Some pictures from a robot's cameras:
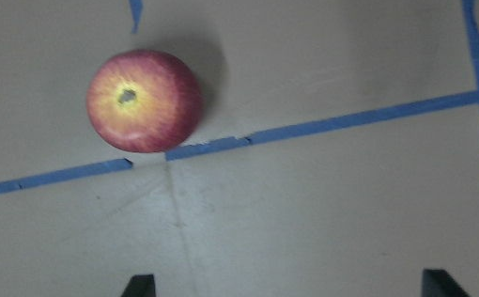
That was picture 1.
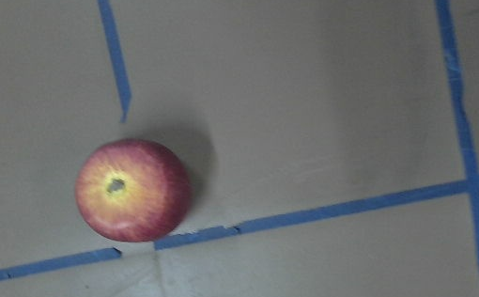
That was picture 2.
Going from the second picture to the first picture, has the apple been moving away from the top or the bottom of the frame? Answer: the bottom
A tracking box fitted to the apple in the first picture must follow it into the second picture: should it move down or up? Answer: down
